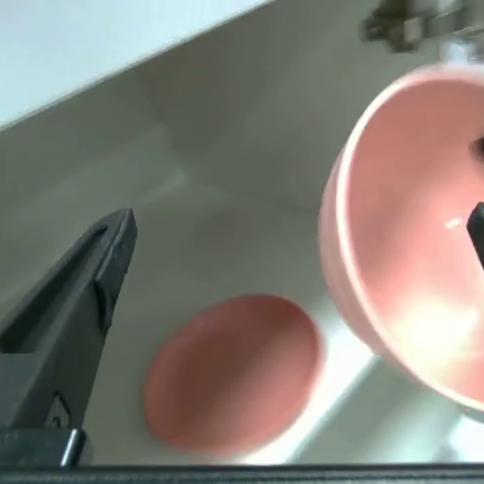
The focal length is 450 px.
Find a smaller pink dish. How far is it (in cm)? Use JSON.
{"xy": [235, 369], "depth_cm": 40.5}
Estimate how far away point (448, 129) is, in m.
0.208
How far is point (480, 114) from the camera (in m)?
0.203
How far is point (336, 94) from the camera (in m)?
0.420
